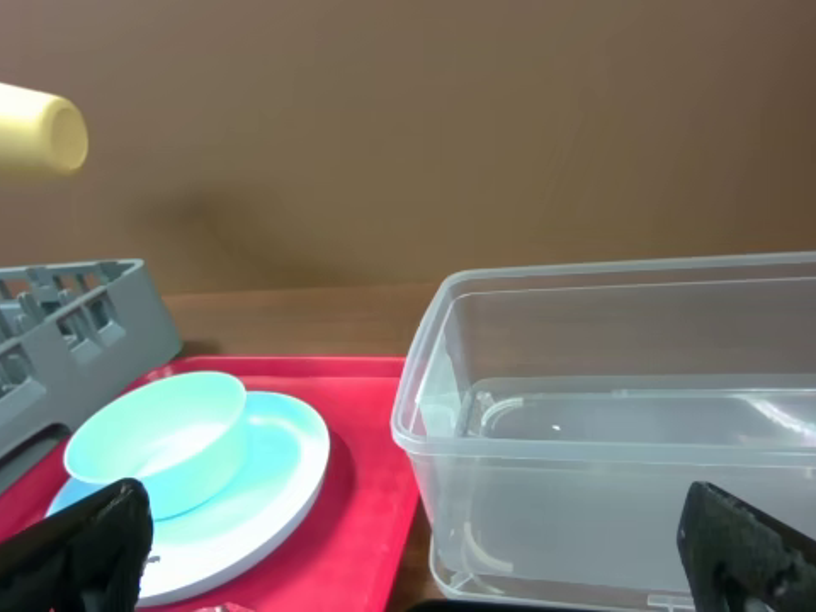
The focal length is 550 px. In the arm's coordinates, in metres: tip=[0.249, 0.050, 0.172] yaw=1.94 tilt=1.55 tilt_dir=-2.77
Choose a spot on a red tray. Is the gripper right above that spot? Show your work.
Red tray: pixel (330, 568)
Going straight down, the gripper lands: below the image
Gap right in the image ≈ -0.073 m
Gap up in the image ≈ 0.138 m
Image right, in the arm's axes = (cos(yaw), sin(yaw)) = (cos(1.94), sin(1.94)) = (-0.361, 0.933)
Image up, in the arm's axes = (-sin(yaw), cos(yaw)) = (-0.933, -0.361)
Move = gap right × image right + gap up × image up = -0.073 × (-0.361, 0.933) + 0.138 × (-0.933, -0.361) = (-0.102, -0.118) m
New position = tip + move = (0.249, 0.050) + (-0.102, -0.118) = (0.147, -0.068) m
Distance to move = √((-0.102)² + (-0.118)²) = 0.156 m
Lined up (within 0.02 m)? 0.156 ≥ 0.02, so no
